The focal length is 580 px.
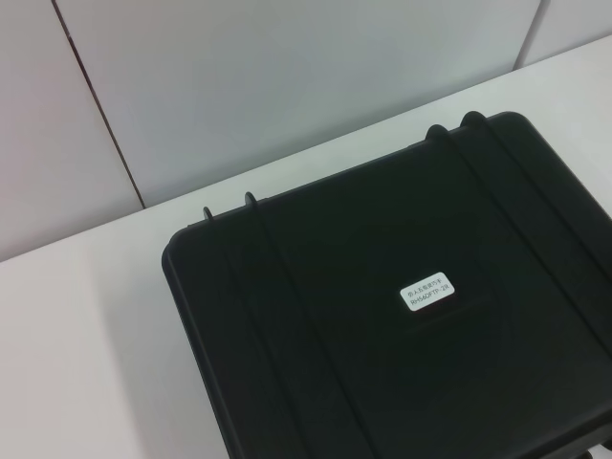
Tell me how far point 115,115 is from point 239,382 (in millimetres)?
219

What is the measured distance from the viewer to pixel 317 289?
0.339m

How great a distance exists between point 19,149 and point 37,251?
0.104 m

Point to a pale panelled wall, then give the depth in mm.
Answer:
[288, 86], 470 mm

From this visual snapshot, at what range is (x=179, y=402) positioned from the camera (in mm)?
414

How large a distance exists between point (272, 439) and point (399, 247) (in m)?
0.132

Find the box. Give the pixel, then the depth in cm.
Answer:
[403,362], 31.4 cm

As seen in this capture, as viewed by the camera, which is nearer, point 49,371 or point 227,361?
point 227,361

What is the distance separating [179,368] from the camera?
1.386 ft

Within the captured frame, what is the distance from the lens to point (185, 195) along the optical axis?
1.661 feet

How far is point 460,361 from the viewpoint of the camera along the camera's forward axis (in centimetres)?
31.4

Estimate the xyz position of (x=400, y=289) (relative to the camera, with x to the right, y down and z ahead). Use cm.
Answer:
(5.5, 3.0, 33.6)

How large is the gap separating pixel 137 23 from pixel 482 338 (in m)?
0.280

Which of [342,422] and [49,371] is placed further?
[49,371]

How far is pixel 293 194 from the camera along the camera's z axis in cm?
37.5

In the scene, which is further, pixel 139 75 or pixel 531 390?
pixel 139 75

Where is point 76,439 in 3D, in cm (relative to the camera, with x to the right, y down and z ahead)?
(-15.7, 14.0, 40.6)

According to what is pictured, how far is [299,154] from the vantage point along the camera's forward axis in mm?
524

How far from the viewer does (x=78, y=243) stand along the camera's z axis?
48.2 centimetres
